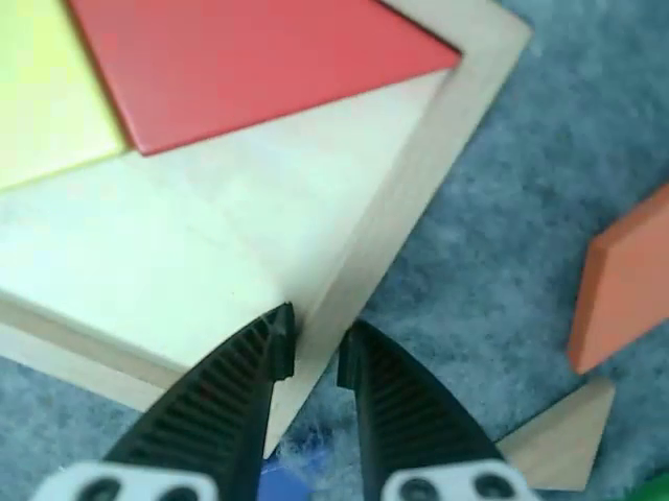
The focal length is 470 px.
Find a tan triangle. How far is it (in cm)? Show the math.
Position in the image: (566, 451)
Edges: (550, 407), (591, 468)
Size in the image = √((591 − 550)² + (468 − 407)²) = 73 px
True size ≈ 2.1 cm
Depth = focal length × true size ÷ size in the image = 470 × 2.1 ÷ 73 = 13.5 cm
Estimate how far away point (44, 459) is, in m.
0.137
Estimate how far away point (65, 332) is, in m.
0.121
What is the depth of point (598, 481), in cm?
14.2
